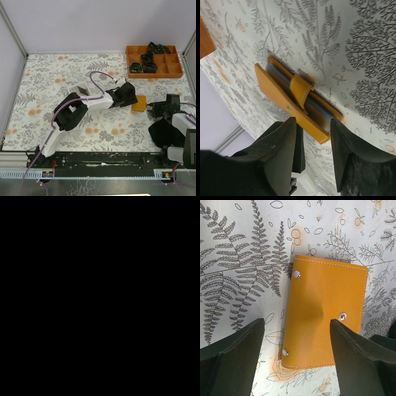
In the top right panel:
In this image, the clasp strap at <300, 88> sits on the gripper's left.
